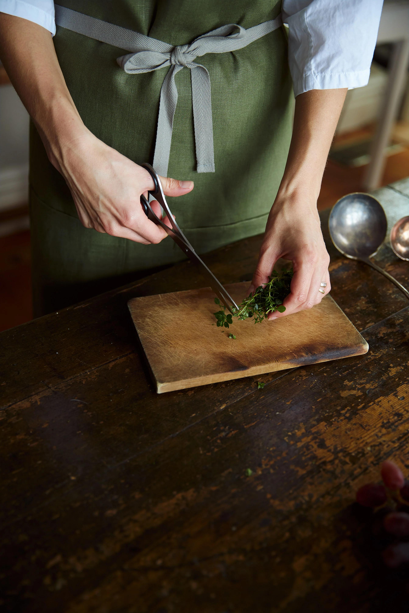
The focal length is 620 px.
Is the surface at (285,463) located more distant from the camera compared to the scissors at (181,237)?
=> Nope
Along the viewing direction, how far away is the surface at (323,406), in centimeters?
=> 64.2 cm
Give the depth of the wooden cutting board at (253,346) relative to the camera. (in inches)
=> 27.2 in
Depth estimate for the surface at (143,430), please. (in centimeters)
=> 60.9 cm
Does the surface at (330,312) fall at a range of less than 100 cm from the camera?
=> Yep
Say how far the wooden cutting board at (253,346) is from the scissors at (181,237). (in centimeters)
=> 15.4 cm
